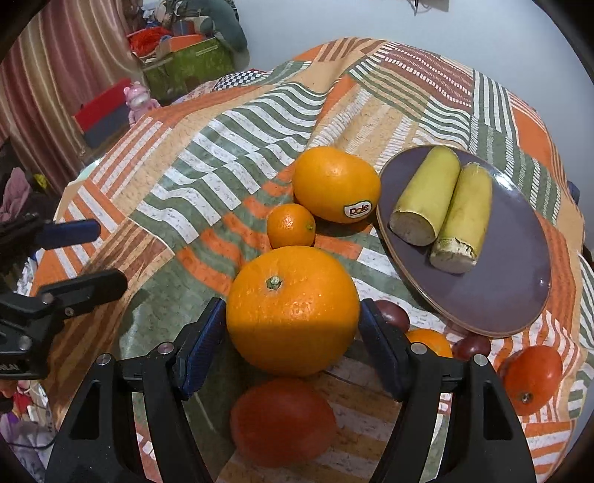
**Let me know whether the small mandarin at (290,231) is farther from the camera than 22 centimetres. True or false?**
False

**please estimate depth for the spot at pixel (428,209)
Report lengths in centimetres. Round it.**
13 centimetres

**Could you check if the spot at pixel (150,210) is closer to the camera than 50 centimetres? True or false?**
True

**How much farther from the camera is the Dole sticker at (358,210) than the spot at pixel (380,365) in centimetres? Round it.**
6 centimetres

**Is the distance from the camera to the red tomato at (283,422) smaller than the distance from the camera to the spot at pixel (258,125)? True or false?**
True

